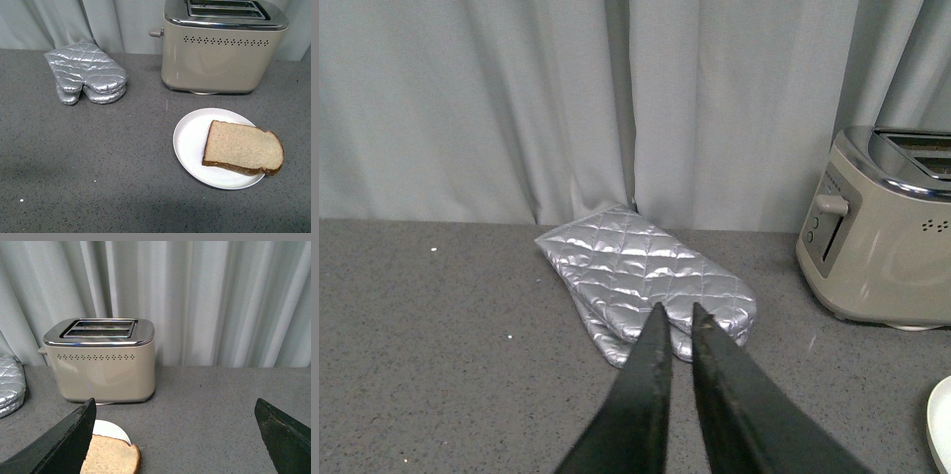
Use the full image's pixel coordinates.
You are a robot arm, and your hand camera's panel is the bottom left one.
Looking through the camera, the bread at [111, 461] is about 34 cm away.
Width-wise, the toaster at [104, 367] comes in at 24 cm.
